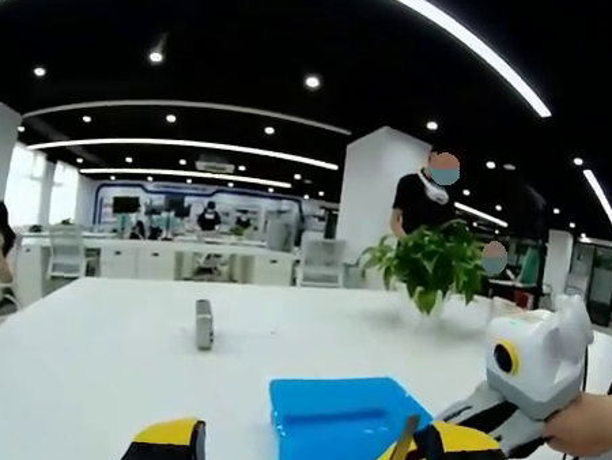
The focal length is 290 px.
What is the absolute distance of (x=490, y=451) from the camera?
0.208 ft

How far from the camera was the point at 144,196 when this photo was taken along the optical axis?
5.13m

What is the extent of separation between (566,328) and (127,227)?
600.9cm

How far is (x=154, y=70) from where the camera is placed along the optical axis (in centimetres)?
262.2

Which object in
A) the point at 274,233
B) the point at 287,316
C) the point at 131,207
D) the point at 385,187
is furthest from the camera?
the point at 131,207

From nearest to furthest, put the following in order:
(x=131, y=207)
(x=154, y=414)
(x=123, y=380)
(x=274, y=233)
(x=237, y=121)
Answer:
(x=154, y=414) < (x=123, y=380) < (x=274, y=233) < (x=237, y=121) < (x=131, y=207)

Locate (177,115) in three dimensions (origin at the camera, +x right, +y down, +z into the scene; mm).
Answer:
(-1959, -1855, 3892)

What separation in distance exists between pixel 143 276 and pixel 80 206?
13.571 ft

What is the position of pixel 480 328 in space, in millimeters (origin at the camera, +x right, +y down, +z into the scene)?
(604, 315, 814)

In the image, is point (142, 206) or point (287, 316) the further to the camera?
point (142, 206)

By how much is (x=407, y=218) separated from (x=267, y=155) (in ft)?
13.36

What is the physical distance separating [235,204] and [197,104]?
2.20 m

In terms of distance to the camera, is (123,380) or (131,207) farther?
(131,207)

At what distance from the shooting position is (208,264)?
4494mm

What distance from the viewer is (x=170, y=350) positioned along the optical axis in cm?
44.3

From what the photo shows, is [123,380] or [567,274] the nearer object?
[123,380]

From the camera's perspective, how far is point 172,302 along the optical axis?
0.75m

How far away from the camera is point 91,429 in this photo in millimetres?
193

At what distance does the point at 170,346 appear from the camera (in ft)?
1.51

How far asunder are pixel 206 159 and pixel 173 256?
126.93 inches

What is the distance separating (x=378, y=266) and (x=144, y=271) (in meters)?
2.30

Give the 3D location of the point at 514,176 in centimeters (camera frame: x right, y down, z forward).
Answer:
(330.5, -105.0, 371.7)

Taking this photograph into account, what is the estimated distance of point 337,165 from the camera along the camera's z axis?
17.473 feet
